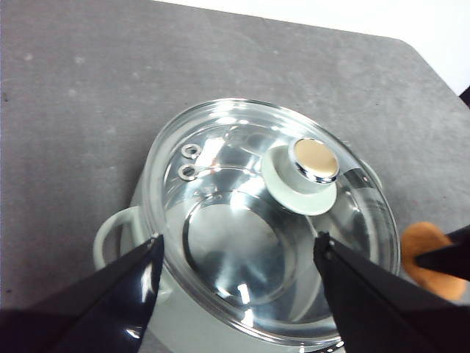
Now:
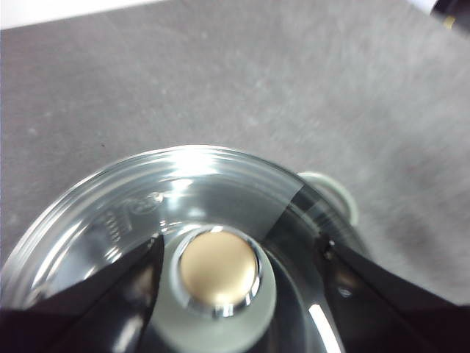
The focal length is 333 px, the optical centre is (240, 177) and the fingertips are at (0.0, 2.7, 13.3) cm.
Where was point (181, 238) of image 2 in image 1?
[292, 139]
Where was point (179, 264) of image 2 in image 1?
[294, 148]
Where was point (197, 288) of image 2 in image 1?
[305, 163]
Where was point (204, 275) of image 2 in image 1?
[309, 158]
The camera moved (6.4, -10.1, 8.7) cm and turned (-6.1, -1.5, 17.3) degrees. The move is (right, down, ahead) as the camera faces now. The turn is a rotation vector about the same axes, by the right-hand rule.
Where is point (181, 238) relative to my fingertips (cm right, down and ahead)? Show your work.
In image 1: (292, 139)
Lens distortion: small
Corrected for the turn = (292, 139) rotated by (6.1, 1.5, -17.3) degrees = (283, 87)
Parallax in y = 87 − 238 = -151 px
Pixels from centre = 87 − 177 = -90 px
Depth = (focal length × move down − pixels from centre × move ahead) ÷ parallax = (333 × (-10.1) − (-90) × 8.7) ÷ (-151) = (-3363.3 − (-783)) ÷ (-151) = -2580.3 ÷ (-151) = 17.1 cm
Right of the camera = (x − centre x) × depth ÷ focal length = (181 − 240) × 17.1 ÷ 333 = -3.0 cm
Down from the camera = (y − centre y) × depth ÷ focal length = (238 − 177) × 17.1 ÷ 333 = 3.1 cm
From the fingertips = (right, down, depth) − fingertips = (-3.0, 3.1, 17.1) − (0.0, 2.7, 13.3) = (-3.0, 0.4, 3.8) cm
Between the fingers? no
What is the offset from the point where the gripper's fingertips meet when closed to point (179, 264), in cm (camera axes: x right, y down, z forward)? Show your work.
In image 1: (294, 148)
Lens distortion: small
Corrected for the turn = (294, 148) rotated by (6.1, 1.5, -17.3) degrees = (287, 96)
Parallax in y = 96 − 264 = -168 px
Pixels from centre = 96 − 177 = -81 px
Depth = (focal length × move down − pixels from centre × move ahead) ÷ parallax = (333 × (-10.1) − (-81) × 8.7) ÷ (-168) = (-3363.3 − (-704.7)) ÷ (-168) = -2658.6 ÷ (-168) = 15.8 cm
Right of the camera = (x − centre x) × depth ÷ focal length = (179 − 240) × 15.8 ÷ 333 = -2.9 cm
Down from the camera = (y − centre y) × depth ÷ focal length = (264 − 177) × 15.8 ÷ 333 = 4.1 cm
From the fingertips = (right, down, depth) − fingertips = (-2.9, 4.1, 15.8) − (0.0, 2.7, 13.3) = (-2.9, 1.4, 2.5) cm
Between the fingers? no
